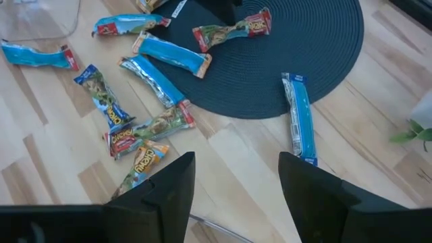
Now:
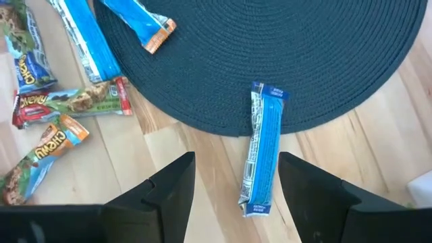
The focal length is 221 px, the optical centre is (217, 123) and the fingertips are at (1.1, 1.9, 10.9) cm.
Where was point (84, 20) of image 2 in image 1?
[150, 70]
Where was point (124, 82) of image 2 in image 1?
[185, 104]
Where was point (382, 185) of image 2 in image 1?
[390, 124]
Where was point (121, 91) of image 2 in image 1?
[183, 111]
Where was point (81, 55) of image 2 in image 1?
[156, 91]
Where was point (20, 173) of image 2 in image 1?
[125, 189]
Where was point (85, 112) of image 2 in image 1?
[162, 131]
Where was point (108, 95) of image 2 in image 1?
[176, 115]
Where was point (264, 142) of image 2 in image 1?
[301, 108]
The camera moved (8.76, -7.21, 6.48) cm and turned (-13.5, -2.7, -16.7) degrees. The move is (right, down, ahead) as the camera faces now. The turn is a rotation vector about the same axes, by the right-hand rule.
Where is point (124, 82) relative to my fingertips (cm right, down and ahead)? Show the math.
Same point in image 1: (185, 104)
Lens distortion: small
With the camera's turn undone = (185, 104) rotated by (13.5, 2.7, 16.7) degrees = (209, 43)
Disparity in x = 209 - 124 = 85 px
Pixels from centre = 209 - 217 = -8 px
Depth = (focal length × move right - pixels from centre × move ahead) / disparity = (221 × 8.76 - (-8) × 6.48) / 85 = (1935.96 - (-51.84)) / 85 = 1987.8 / 85 = 23.4 cm
Right of the camera = (x - centre x) × depth / focal length = (124 - 217) × 23.4 / 221 = -9.8 cm
Down from the camera = (y - centre y) × depth / focal length = (82 - 123) × 23.4 / 221 = -4.3 cm
From the fingertips = (right, down, depth) - fingertips = (-9.8, -4.3, 23.4) - (1.1, 1.9, 10.9) = (-10.9, -6.2, 12.5) cm
Between the fingers? no
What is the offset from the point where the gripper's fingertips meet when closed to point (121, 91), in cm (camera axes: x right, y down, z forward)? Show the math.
Same point in image 1: (183, 111)
Lens distortion: small
With the camera's turn undone = (183, 111) rotated by (13.5, 2.7, 16.7) degrees = (205, 50)
Disparity in x = 205 - 121 = 84 px
Pixels from centre = 205 - 217 = -12 px
Depth = (focal length × move right - pixels from centre × move ahead) / disparity = (221 × 8.76 - (-12) × 6.48) / 84 = (1935.96 - (-77.76)) / 84 = 2013.72 / 84 = 24.0 cm
Right of the camera = (x - centre x) × depth / focal length = (121 - 217) × 24.0 / 221 = -10.4 cm
Down from the camera = (y - centre y) × depth / focal length = (91 - 123) × 24.0 / 221 = -3.5 cm
From the fingertips = (right, down, depth) - fingertips = (-10.4, -3.5, 24.0) - (1.1, 1.9, 10.9) = (-11.5, -5.4, 13.1) cm
Between the fingers? no
